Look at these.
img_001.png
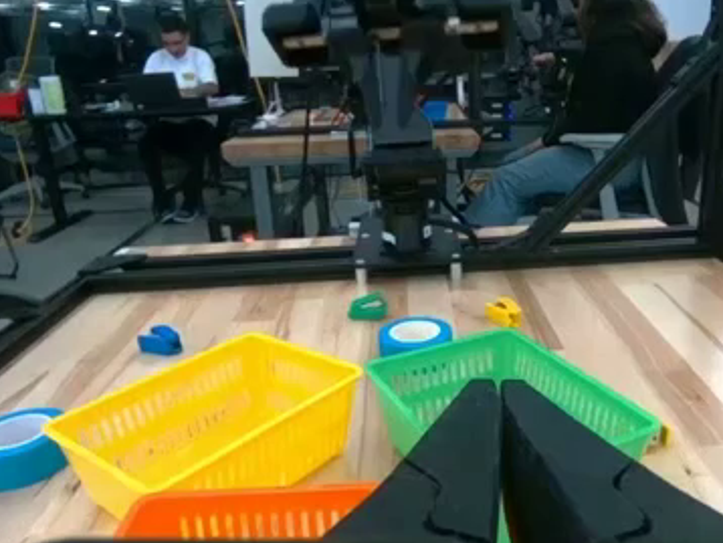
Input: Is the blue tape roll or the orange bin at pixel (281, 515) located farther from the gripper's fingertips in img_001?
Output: The blue tape roll
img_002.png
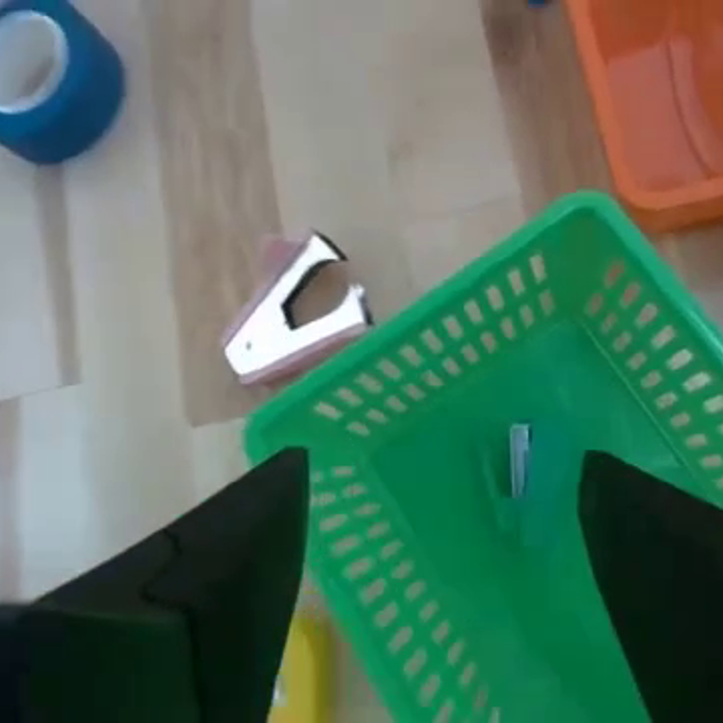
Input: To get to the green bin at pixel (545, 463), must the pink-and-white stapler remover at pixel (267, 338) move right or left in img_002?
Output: Right
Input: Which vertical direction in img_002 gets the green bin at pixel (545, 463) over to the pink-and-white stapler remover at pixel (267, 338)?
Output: Up
